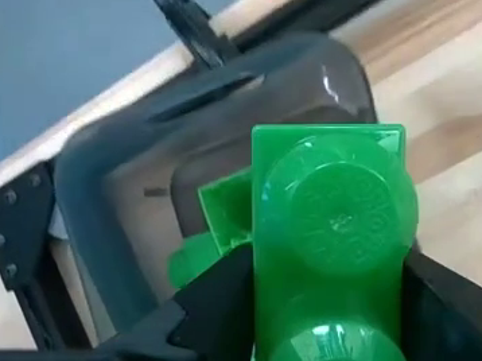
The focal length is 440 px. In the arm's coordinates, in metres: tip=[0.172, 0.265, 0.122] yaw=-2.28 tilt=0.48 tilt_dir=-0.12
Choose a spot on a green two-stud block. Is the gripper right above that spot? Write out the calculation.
Green two-stud block: at (333, 235)
Going straight down, the gripper lands at: (325, 265)
Offset right in the picture ≈ 0.007 m
Offset up in the picture ≈ 0.010 m
Picture right, in the arm's axes = (cos(yaw), sin(yaw)) = (cos(-2.28), sin(-2.28)) = (-0.651, -0.759)
Picture up, in the arm's axes = (-sin(yaw), cos(yaw)) = (0.759, -0.651)
Move = offset right · picture right + offset up · picture up = 0.007 · (-0.651, -0.759) + 0.010 · (0.759, -0.651) = (0.003, -0.012) m
Target = tip + move = (0.172, 0.265) + (0.003, -0.012) = (0.175, 0.253) m
Length of the move = √(0.003² + (-0.012)²) = 0.012 m
Lined up (within 0.02 m)? 0.012 < 0.02, so yes
